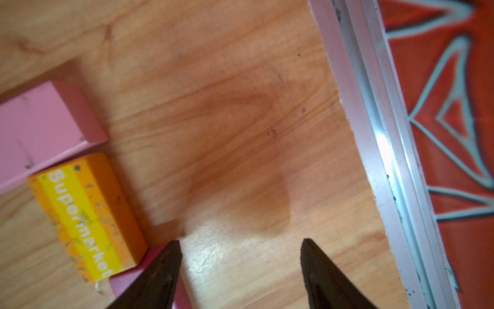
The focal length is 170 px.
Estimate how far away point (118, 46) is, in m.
0.091
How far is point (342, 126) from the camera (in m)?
0.113
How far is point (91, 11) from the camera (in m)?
0.087
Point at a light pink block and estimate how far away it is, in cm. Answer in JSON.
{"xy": [50, 127], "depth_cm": 7.9}
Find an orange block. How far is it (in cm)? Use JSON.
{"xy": [78, 190], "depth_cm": 8.4}
